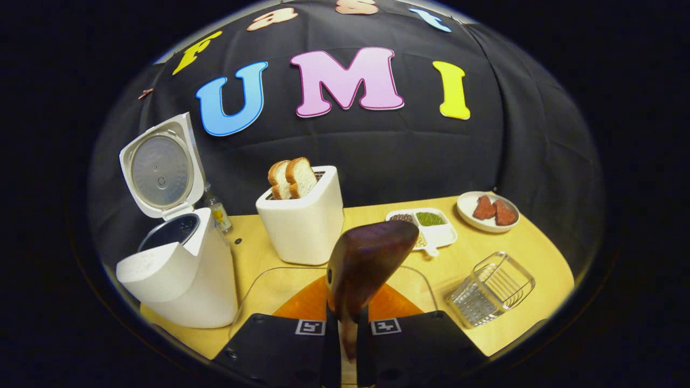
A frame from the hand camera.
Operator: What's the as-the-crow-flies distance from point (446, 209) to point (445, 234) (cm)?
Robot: 14.4
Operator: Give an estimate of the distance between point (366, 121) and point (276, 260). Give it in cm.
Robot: 55.0
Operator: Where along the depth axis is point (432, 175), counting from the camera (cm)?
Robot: 64.0
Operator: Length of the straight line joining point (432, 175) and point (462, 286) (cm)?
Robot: 56.3
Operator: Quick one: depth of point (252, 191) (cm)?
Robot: 60.2
